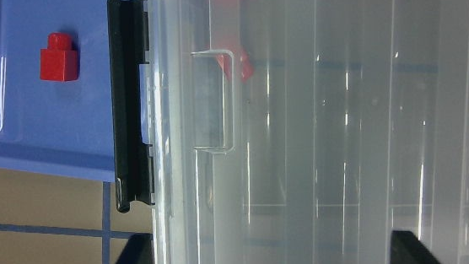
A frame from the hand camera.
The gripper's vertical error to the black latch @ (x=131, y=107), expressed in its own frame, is 0.034m up.
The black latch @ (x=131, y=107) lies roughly 0.197m from the fingertips.
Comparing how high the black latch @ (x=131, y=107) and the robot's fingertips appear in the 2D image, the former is higher.
